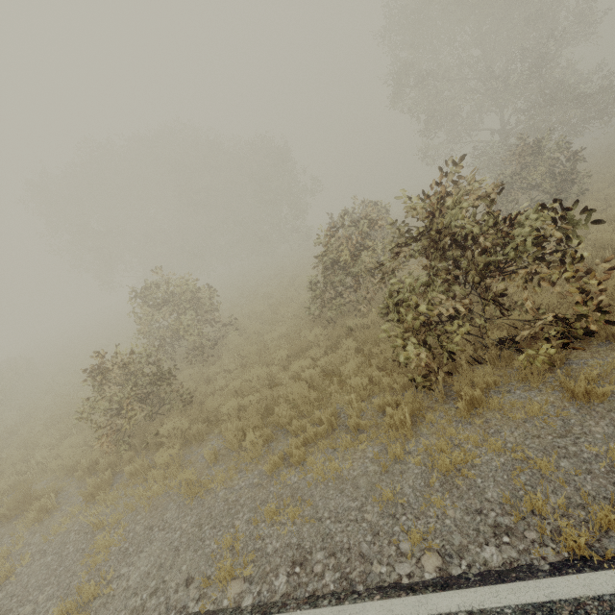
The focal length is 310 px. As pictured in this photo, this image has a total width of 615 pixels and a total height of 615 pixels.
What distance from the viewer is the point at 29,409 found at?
13.3m

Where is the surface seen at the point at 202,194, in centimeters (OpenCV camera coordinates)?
(-1012, -1086, 2958)

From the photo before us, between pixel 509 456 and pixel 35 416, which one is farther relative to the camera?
pixel 35 416

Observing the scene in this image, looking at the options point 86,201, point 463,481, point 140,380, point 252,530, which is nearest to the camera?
point 463,481

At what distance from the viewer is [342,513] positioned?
4145 millimetres

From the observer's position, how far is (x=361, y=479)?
4523 mm

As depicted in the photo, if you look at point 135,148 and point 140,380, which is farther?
point 135,148

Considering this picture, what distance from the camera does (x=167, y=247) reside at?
32875 millimetres

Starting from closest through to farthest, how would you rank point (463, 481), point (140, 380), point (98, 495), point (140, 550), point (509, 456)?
1. point (463, 481)
2. point (509, 456)
3. point (140, 550)
4. point (98, 495)
5. point (140, 380)

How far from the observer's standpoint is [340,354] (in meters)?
8.10

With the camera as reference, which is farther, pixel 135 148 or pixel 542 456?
pixel 135 148

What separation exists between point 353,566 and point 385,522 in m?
0.63

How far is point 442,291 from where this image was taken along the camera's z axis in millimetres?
5547

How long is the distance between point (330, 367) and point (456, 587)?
482cm

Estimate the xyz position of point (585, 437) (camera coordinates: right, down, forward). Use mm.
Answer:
(3552, 1662, 3926)

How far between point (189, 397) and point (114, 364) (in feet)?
6.96

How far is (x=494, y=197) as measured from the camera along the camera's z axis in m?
5.29

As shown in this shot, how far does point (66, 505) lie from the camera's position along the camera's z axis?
6496 millimetres

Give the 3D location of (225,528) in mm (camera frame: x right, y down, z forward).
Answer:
(-1227, 3295, 4594)

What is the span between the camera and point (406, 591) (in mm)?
3031

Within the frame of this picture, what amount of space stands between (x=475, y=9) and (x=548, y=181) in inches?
641

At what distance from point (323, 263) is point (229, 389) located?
4.57m
